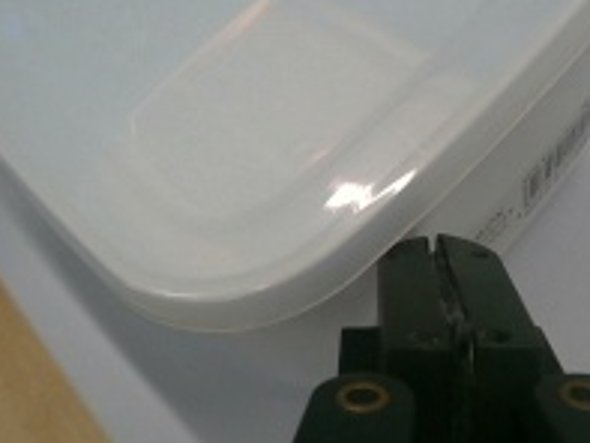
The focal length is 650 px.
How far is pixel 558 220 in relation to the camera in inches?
5.90

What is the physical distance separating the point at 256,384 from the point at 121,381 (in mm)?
38

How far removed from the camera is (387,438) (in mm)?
62

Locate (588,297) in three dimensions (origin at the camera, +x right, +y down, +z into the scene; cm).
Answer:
(6.6, 1.7, 13.9)

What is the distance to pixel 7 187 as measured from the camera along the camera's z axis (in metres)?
0.219

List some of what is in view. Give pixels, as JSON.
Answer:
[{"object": "barcode", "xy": [558, 166]}]

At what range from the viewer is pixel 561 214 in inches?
5.92

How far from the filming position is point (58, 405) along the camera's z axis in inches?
6.94

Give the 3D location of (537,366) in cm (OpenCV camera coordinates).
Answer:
(2.8, 1.7, 7.1)

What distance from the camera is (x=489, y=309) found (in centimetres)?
8.2

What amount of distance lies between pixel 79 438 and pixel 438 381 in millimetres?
124

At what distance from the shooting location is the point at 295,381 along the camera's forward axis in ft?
0.510

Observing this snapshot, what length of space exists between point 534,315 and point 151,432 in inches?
3.82

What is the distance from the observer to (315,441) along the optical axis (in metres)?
0.062
